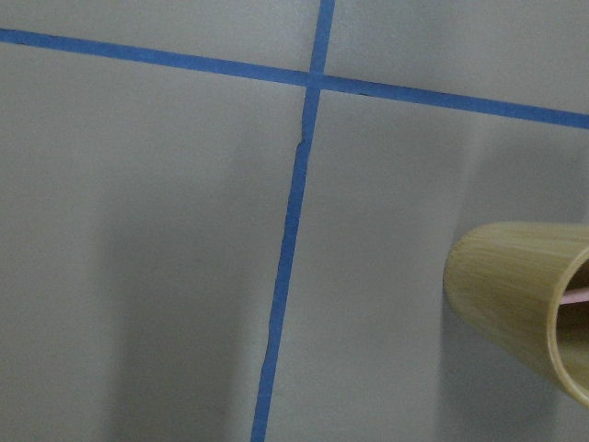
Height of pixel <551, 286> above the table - 121 mm
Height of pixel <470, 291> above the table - 45 mm
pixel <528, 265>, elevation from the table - 98 mm
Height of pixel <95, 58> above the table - 0 mm
